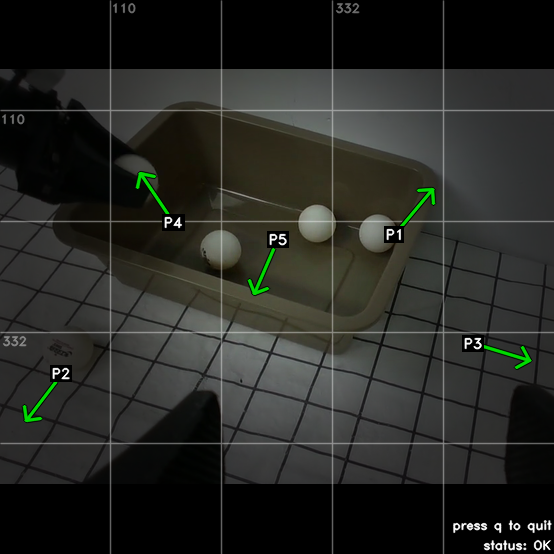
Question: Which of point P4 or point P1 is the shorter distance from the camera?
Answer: Point P4

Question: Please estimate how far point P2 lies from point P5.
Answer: ~22.0cm

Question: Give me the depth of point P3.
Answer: ~54.5cm

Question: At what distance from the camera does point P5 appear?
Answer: ~49.8cm

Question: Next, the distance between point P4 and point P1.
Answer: ~27.0cm

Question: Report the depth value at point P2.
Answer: ~53.4cm

